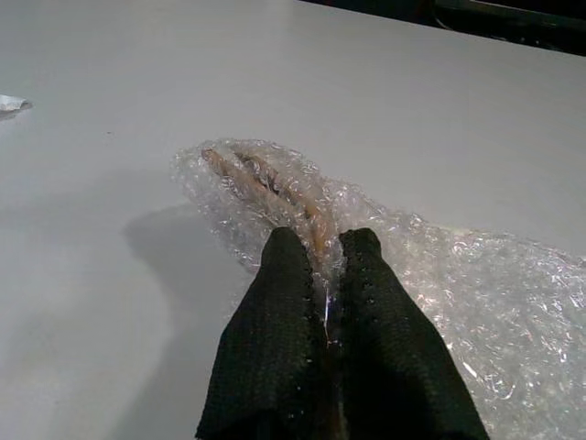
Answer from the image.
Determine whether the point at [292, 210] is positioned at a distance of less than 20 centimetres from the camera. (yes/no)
yes
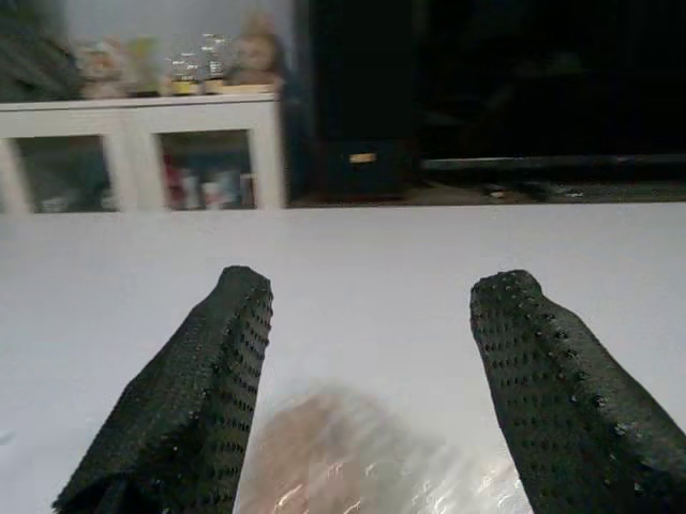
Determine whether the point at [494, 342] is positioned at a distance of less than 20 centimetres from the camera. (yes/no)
yes
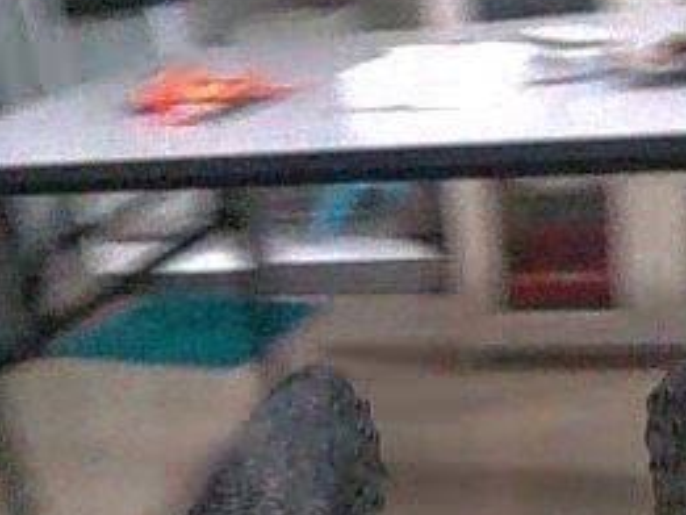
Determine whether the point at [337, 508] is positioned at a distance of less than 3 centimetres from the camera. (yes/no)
no
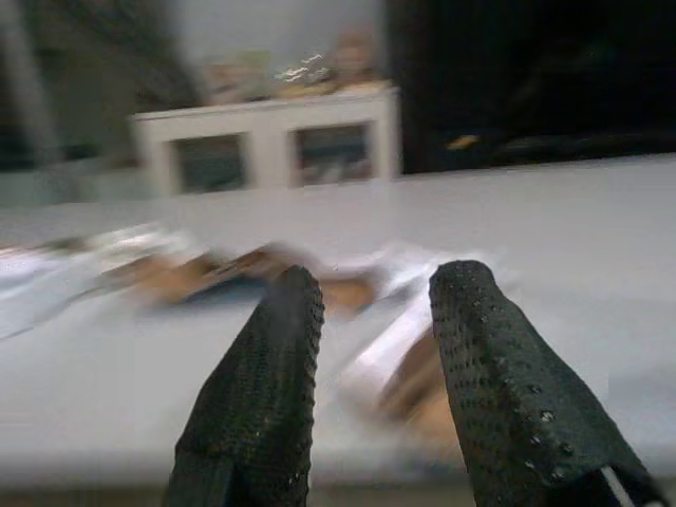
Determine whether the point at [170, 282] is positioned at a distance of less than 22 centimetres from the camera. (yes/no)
no
